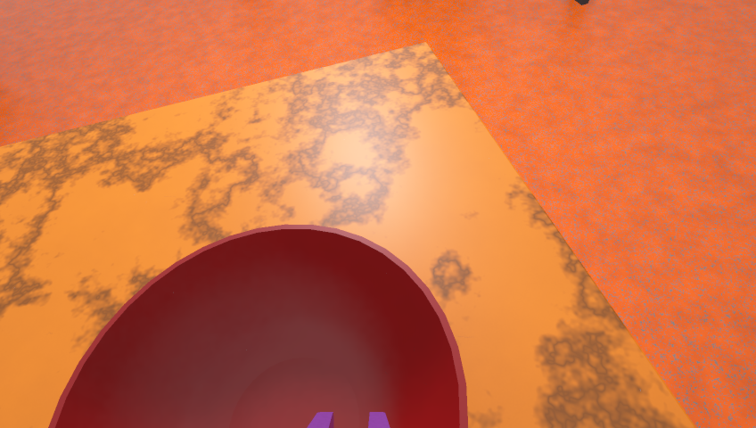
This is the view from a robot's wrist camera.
With respect to the fingers, the bowl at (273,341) is located on the left.
The left-right offset of the surface at (133,415) with respect to the end effector is 11.1 cm to the left.
Distance from the claw tips to the surface at (293,274) is estimated at 13.3 cm.
